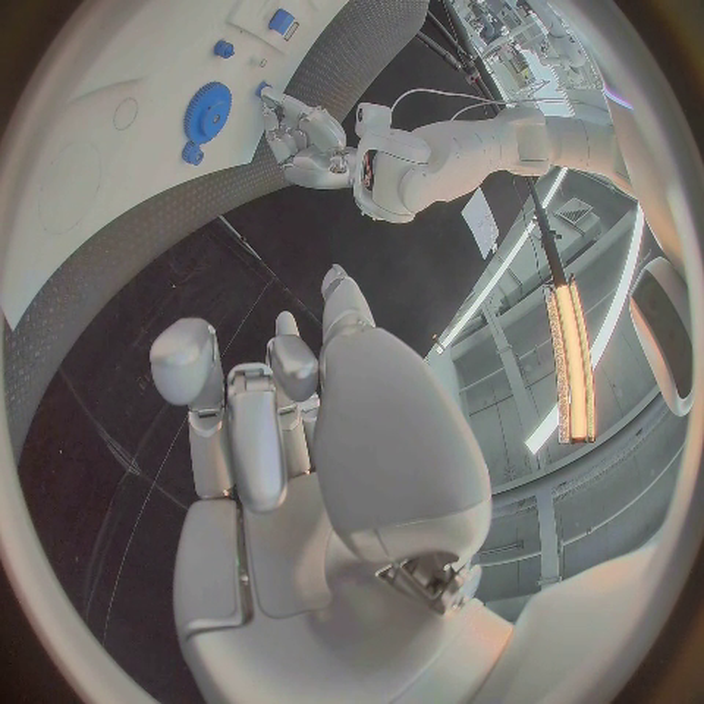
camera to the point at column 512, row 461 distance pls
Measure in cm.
Its depth is about 180.3 cm.
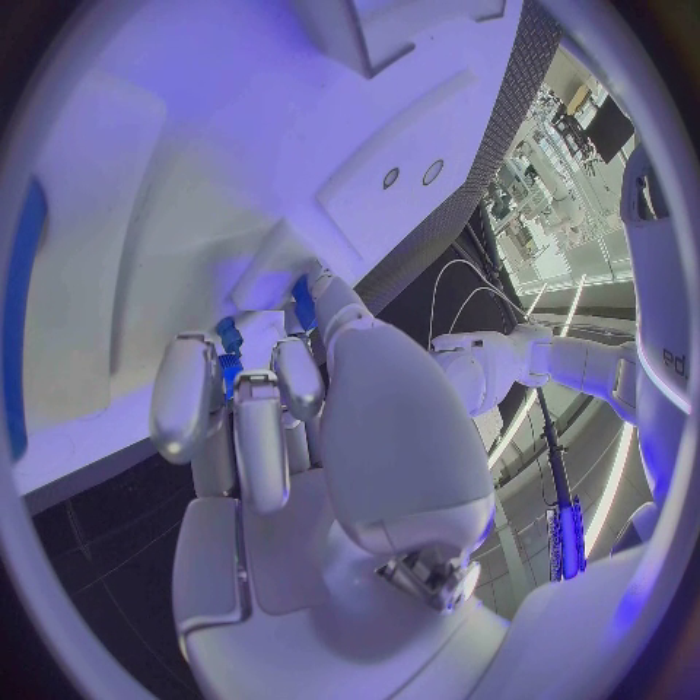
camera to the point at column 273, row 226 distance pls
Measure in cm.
Its depth is about 8.4 cm.
